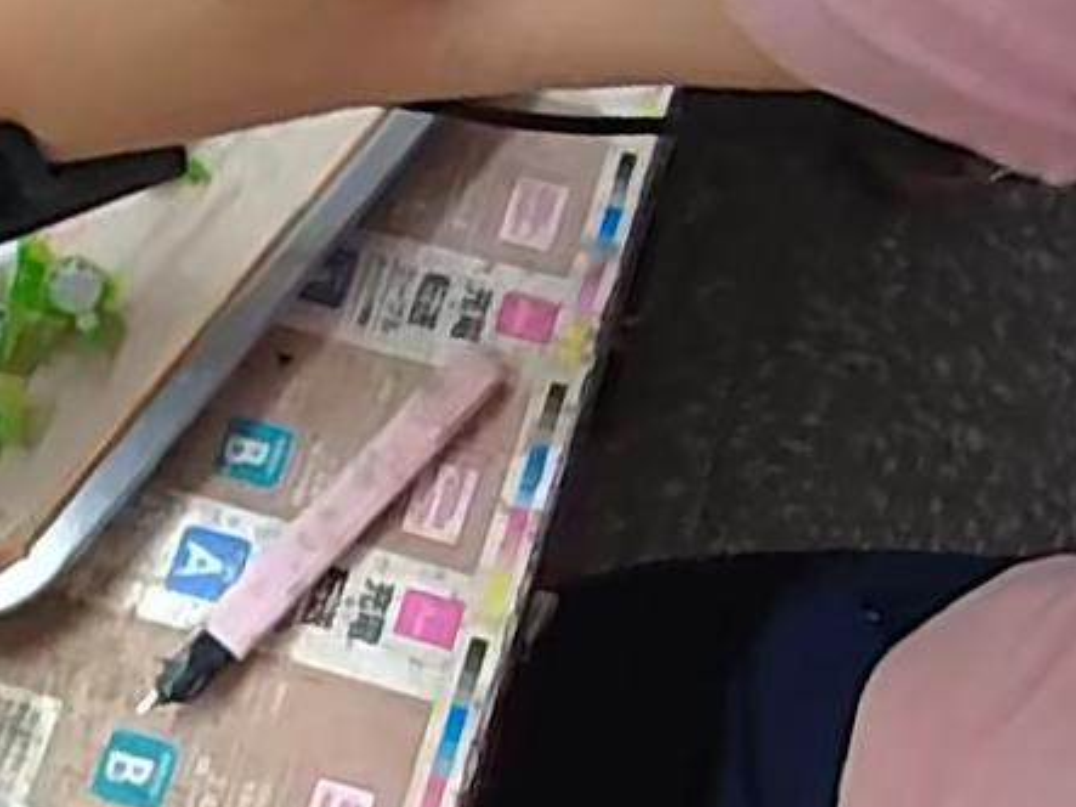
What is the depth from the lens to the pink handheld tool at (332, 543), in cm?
41.9
